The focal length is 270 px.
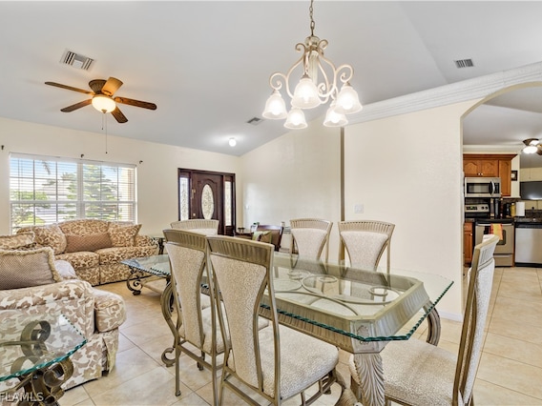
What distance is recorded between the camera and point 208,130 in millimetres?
5349

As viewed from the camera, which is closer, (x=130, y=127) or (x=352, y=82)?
(x=352, y=82)

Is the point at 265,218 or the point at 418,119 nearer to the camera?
the point at 418,119

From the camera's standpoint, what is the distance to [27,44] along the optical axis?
2771mm

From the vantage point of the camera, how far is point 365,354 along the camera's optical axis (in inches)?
41.1

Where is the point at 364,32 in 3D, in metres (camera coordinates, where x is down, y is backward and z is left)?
(-1.83, -2.90, -1.01)

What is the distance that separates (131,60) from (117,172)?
105 inches

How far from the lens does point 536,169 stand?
6.52 meters

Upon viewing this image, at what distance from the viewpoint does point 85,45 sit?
9.24 feet

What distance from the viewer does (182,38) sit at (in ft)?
9.55

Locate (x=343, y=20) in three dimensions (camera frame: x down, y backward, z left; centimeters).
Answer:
(-186, -275, -75)

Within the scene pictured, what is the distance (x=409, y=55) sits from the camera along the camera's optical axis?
3133 mm

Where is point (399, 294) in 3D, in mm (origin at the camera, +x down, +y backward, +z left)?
(513, -1494, -717)

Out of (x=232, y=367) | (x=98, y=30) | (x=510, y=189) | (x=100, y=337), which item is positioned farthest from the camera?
(x=510, y=189)

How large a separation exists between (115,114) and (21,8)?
126 centimetres

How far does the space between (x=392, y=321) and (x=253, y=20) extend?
2.91 m

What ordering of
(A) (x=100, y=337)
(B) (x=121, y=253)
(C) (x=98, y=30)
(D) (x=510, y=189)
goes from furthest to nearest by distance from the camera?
(D) (x=510, y=189), (B) (x=121, y=253), (C) (x=98, y=30), (A) (x=100, y=337)

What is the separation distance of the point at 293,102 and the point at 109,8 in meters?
1.90

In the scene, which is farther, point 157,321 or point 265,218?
point 265,218

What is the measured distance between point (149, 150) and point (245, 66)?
2974 mm

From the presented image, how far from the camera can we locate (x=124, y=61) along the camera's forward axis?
3130 millimetres

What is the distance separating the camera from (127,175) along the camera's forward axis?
5344 mm

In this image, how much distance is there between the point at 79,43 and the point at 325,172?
416 cm
